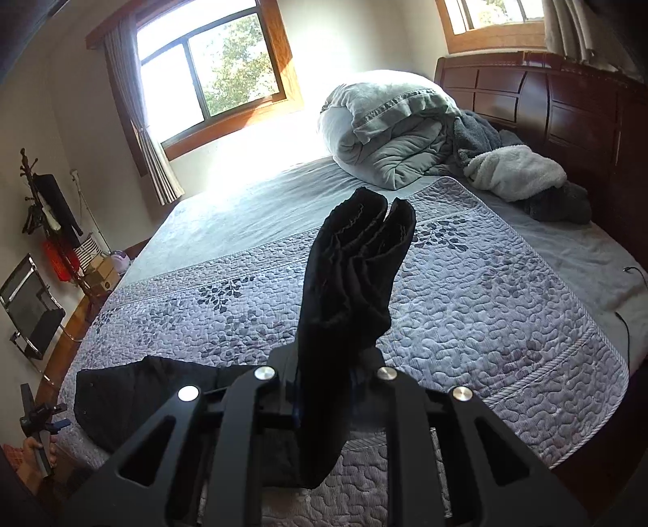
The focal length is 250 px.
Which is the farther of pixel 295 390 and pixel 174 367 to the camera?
pixel 174 367

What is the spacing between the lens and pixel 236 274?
698mm

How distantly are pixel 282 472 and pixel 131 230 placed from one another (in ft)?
9.404

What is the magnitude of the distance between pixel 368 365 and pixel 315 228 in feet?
2.366

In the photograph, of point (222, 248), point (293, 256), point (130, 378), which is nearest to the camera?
point (130, 378)

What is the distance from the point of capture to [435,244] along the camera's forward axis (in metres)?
0.558

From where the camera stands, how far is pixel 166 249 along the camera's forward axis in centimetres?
101.2

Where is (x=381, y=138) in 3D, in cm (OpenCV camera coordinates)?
(21.5, -48.6, 85.3)

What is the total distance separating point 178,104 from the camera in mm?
1581

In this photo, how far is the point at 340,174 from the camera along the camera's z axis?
1.150 metres

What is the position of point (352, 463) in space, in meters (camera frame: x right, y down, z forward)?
(0.037, 0.269, 0.255)

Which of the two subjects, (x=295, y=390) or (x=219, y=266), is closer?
(x=295, y=390)

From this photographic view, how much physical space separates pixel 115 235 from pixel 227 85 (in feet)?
6.687

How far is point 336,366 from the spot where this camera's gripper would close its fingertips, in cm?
4.5

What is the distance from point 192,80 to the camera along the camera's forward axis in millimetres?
1480

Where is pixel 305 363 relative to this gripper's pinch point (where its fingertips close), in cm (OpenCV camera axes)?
(-0.8, -0.2, -4.6)

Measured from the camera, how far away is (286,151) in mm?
1912

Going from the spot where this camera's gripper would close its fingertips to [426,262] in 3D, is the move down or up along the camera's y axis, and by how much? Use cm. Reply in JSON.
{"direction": "up", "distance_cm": 4.3}

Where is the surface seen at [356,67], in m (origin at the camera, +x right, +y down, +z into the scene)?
(0.254, -1.634, 1.566)

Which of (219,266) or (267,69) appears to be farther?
(267,69)

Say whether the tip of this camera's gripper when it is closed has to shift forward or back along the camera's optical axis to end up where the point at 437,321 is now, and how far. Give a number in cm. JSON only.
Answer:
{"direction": "forward", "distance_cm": 26.5}

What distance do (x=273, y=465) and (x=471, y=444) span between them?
310 mm

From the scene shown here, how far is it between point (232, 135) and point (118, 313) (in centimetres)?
168.5

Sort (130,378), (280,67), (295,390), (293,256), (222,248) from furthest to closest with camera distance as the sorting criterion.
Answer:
(280,67)
(222,248)
(293,256)
(130,378)
(295,390)

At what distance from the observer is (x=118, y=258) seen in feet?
6.645

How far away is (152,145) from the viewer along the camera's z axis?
154.2 centimetres

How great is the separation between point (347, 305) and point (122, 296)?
3.544ft
